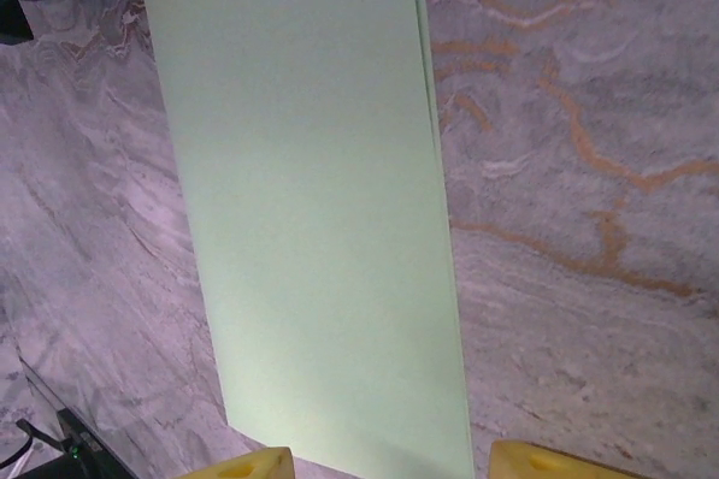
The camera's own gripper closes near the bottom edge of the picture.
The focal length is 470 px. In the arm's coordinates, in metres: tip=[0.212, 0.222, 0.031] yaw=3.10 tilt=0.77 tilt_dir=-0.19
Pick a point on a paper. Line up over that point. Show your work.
Paper: at (319, 229)
Going straight down, the gripper lands at: (448, 425)
Gap right in the picture ~ -0.039 m
Gap up in the picture ~ 0.040 m
Picture right, in the arm's axes = (cos(yaw), sin(yaw)) = (cos(3.10), sin(3.10)) = (-0.999, 0.042)
Picture up, in the arm's axes = (-sin(yaw), cos(yaw)) = (-0.042, -0.999)
Move = gap right * picture right + gap up * picture up = -0.039 * (-0.999, 0.042) + 0.040 * (-0.042, -0.999) = (0.037, -0.042) m
New position = tip + move = (0.212, 0.222) + (0.037, -0.042) = (0.249, 0.180) m
Distance to move = sqrt(0.037**2 + (-0.042)**2) = 0.056 m
Lined up before moving (within 0.02 m)? 0.056 >= 0.02, so no
